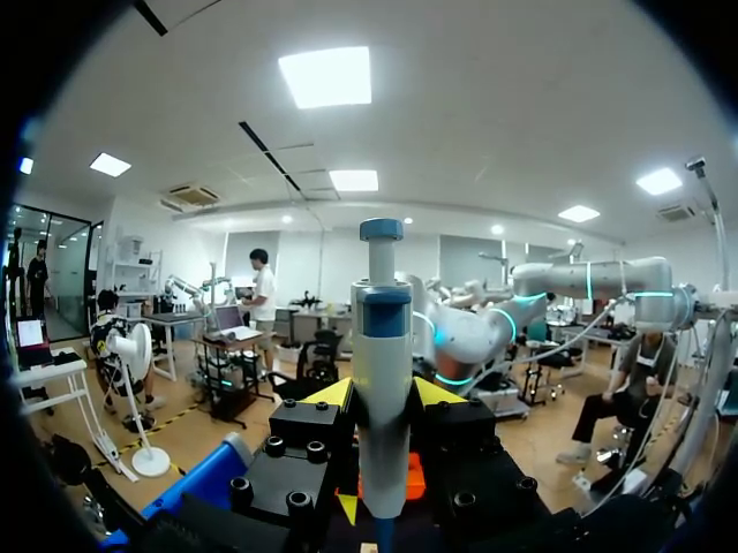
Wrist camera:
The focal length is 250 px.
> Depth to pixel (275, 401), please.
The photo places pixel (275, 401) at a depth of 2.2 metres.
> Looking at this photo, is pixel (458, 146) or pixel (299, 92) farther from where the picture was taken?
Of pixel (458, 146) and pixel (299, 92), the one farther from the camera is pixel (458, 146).
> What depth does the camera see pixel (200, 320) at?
As far as I can tell, pixel (200, 320) is 2.5 metres from the camera.
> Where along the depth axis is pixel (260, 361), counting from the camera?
Looking through the camera, pixel (260, 361) is about 2.6 metres away.
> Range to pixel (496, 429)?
From where the picture was taken, pixel (496, 429) is about 1.8 metres away.
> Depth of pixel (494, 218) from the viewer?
The distance between the lens and pixel (494, 218) is 3.8 metres.
